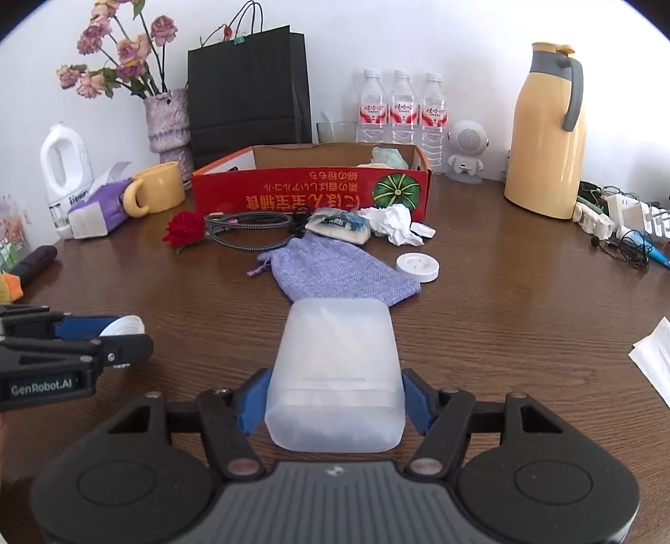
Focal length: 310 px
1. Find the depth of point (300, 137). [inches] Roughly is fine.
23 in
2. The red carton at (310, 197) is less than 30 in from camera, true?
Yes
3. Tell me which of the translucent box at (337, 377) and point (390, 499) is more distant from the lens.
The translucent box at (337, 377)
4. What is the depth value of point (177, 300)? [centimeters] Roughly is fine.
27 cm
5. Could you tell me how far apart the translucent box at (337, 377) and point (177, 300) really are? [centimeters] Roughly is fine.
21 cm
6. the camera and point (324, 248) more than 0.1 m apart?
Yes
